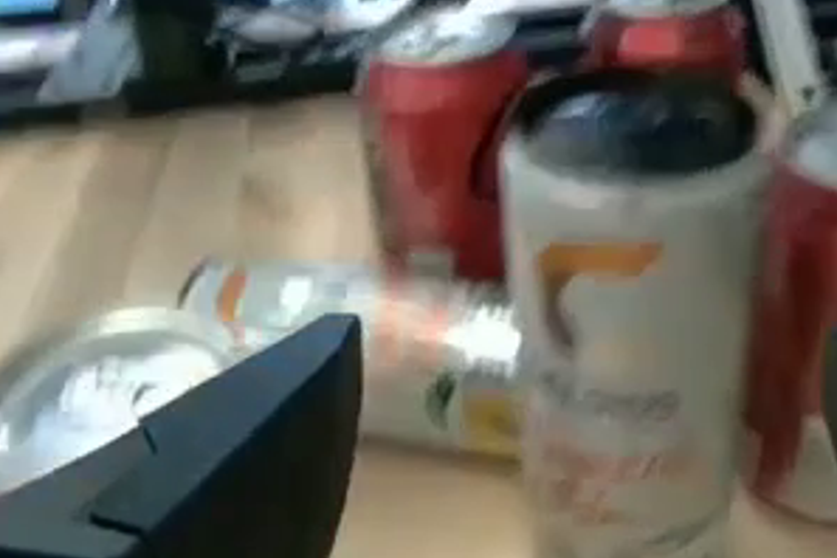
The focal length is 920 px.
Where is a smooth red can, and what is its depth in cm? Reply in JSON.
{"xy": [663, 23], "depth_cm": 34.3}
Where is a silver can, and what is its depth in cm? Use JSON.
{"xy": [632, 145], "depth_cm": 18.9}
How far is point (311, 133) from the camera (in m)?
0.547
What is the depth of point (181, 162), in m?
0.525
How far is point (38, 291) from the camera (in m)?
0.419
